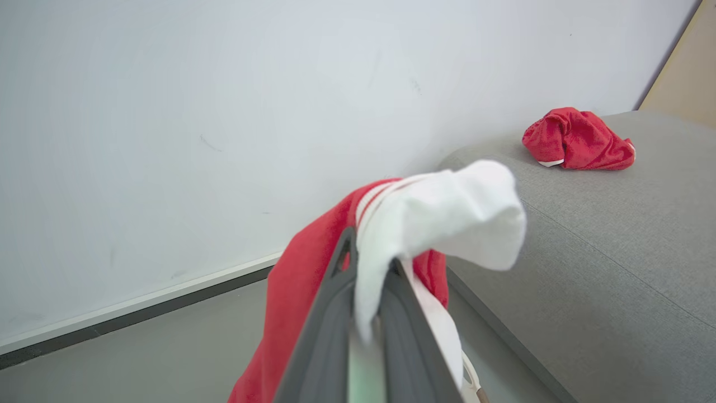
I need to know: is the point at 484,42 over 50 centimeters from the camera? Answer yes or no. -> yes
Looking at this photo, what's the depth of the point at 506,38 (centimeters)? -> 64.6
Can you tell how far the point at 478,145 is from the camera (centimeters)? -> 60.5
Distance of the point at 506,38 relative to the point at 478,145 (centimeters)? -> 29.2
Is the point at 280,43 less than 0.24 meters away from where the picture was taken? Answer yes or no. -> no
